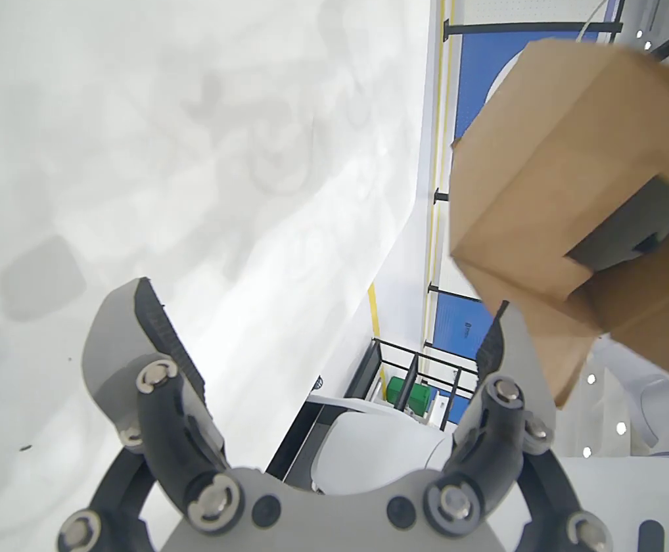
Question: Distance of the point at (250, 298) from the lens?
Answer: Roughly 25.5 cm.

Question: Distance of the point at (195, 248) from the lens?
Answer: Roughly 19.4 cm.

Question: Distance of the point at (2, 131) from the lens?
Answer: Roughly 10.3 cm.

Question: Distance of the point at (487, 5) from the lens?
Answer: Roughly 228.1 cm.

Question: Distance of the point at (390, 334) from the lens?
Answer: Roughly 304.7 cm.

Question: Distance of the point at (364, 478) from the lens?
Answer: Roughly 47.1 cm.

